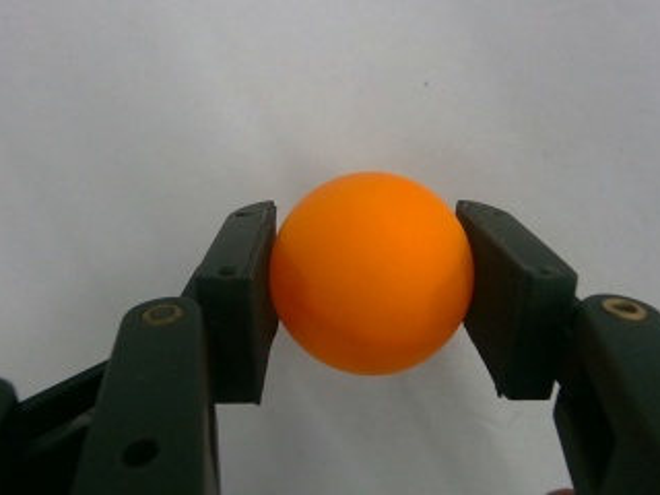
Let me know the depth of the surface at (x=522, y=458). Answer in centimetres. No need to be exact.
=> 13
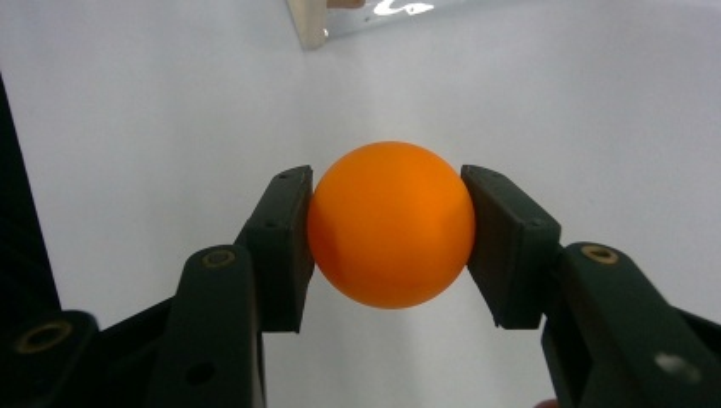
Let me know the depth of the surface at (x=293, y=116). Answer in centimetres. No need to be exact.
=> 19
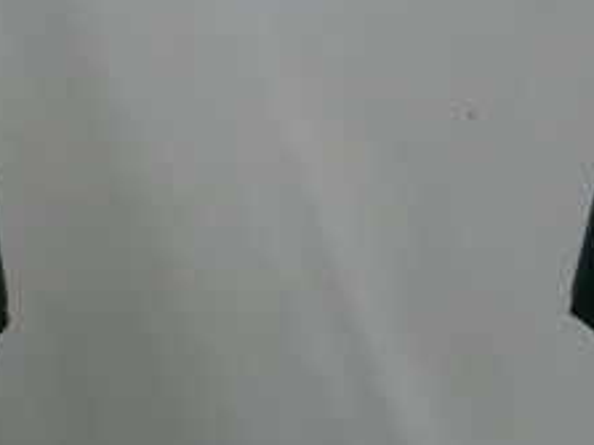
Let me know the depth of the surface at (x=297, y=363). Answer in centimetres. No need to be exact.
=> 21
